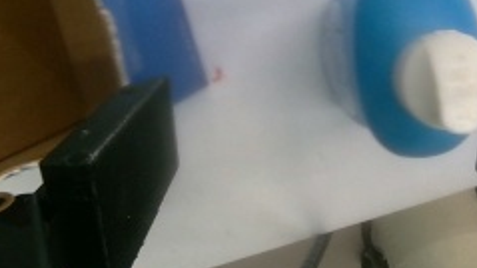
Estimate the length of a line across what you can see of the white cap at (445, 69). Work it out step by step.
Actual span ≈ 3.2 cm
Endpoints: (429, 125), (457, 33)
Span in the image = √((457 - 429)² + (125 - 33)²) = 96 px
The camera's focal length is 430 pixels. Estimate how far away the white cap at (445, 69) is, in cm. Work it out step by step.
Distance from the camera = focal length × actual span / span in the image = 430 × 3.2 / 96 = 14.3 cm
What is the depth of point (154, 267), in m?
0.349
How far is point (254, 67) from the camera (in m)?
0.331
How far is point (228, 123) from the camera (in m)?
0.336
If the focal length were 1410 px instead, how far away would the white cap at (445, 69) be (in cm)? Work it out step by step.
Distance from the camera = focal length × actual span / span in the image = 1410 × 3.2 / 96 = 47.0 cm
